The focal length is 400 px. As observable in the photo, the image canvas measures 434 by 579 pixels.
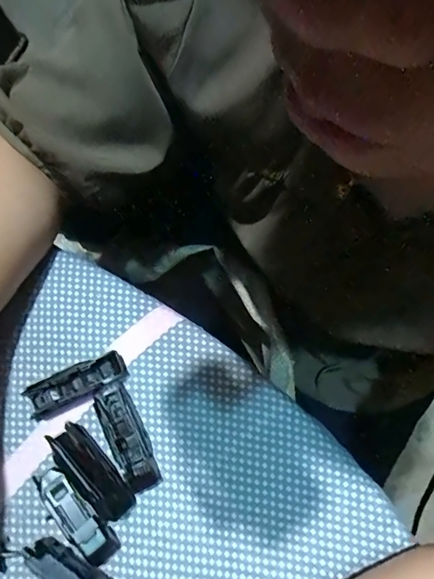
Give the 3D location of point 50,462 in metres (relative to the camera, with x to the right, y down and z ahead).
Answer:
(-0.110, 0.114, 0.264)

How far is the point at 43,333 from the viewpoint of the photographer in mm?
284

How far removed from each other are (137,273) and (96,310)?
27.2cm

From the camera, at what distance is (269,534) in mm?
248

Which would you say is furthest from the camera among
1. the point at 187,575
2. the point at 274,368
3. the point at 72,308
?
the point at 274,368

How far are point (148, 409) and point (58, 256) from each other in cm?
13.1

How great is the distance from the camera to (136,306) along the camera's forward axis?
288 mm

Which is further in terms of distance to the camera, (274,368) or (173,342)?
(274,368)

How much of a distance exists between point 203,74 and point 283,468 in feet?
0.803

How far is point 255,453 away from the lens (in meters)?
0.260

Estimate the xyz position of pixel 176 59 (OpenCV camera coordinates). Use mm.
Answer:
(-23, -128, 222)

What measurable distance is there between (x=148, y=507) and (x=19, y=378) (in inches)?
4.87

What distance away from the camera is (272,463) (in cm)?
25.8

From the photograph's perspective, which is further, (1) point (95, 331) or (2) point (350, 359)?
(2) point (350, 359)

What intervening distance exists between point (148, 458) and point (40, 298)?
0.447ft

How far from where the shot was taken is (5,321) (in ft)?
0.929

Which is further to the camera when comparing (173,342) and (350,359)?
(350,359)

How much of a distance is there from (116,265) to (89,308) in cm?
27.0

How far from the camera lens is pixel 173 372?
0.274m

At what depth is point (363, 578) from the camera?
9.03 inches

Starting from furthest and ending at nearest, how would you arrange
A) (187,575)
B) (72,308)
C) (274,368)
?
(274,368), (72,308), (187,575)

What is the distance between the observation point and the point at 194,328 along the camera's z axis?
0.929 feet

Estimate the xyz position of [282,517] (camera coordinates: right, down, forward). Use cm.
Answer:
(4.1, 14.2, 25.0)
